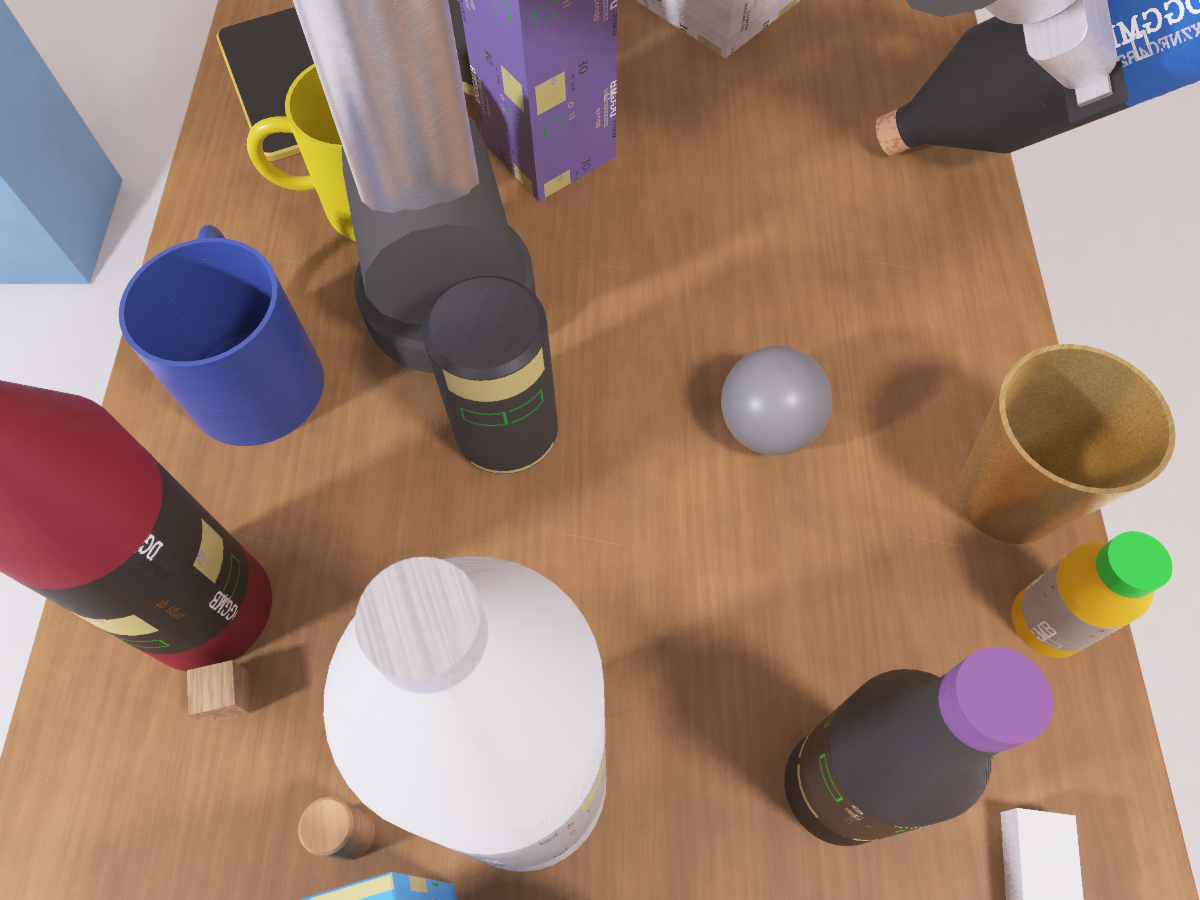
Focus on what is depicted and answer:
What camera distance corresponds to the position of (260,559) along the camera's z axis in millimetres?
558

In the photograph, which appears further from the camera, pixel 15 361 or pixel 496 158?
pixel 15 361

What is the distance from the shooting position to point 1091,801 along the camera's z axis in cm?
49.2

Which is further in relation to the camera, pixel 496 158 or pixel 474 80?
pixel 496 158

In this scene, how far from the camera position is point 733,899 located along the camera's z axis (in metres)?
0.473

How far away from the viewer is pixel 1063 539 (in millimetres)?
558

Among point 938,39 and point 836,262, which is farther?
point 938,39

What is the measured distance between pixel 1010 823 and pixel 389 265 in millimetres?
444

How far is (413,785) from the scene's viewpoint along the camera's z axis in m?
0.258

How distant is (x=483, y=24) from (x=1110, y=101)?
0.376 meters

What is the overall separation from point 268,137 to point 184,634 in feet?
1.321

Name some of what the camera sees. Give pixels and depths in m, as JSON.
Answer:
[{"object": "cup", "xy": [1068, 435], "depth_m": 0.545}]

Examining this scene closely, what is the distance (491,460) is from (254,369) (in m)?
0.146

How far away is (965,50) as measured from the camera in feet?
1.989

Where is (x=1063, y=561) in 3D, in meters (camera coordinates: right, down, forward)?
(0.242, 0.058, 0.484)

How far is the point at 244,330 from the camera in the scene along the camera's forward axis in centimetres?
62.3

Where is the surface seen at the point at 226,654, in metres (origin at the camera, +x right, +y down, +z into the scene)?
(-0.210, 0.115, 0.519)

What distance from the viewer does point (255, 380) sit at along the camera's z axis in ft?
1.764
